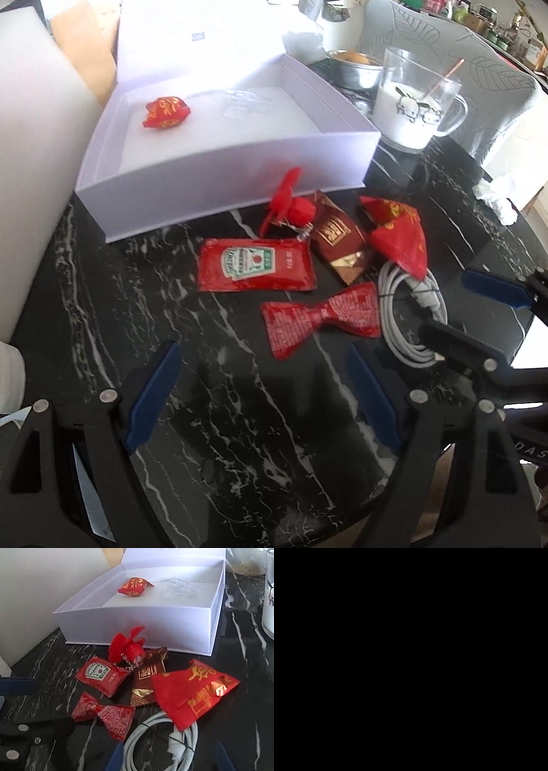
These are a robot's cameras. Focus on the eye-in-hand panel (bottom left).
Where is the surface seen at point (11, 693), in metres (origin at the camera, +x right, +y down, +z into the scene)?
(-0.135, 0.027, 0.167)

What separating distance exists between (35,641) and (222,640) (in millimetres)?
324

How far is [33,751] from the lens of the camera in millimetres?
168

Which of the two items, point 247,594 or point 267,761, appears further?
point 247,594

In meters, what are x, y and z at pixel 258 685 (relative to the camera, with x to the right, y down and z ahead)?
(0.119, 0.022, 0.158)

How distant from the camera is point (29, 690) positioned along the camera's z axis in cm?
18.5

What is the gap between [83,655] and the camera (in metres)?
0.264

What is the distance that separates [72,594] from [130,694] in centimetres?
28.1

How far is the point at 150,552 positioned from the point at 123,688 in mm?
319

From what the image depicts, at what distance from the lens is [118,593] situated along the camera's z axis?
395mm

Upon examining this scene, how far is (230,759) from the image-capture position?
0.080m

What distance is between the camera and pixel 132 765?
0.129 meters

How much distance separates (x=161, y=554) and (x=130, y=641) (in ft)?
0.851

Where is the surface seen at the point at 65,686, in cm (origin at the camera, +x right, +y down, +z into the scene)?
(-9.2, 3.0, 22.7)

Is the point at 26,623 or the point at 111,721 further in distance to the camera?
the point at 26,623

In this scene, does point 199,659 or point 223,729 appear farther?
point 199,659

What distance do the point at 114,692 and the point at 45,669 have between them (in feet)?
0.460

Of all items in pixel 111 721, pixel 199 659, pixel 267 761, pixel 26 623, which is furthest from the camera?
pixel 26 623

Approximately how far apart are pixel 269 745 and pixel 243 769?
7.1 cm

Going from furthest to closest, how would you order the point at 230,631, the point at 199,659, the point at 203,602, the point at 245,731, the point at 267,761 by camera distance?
the point at 203,602 > the point at 230,631 > the point at 199,659 > the point at 245,731 > the point at 267,761

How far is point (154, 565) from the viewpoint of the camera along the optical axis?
375mm

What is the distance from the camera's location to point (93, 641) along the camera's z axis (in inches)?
10.70

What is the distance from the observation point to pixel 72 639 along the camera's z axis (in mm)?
290
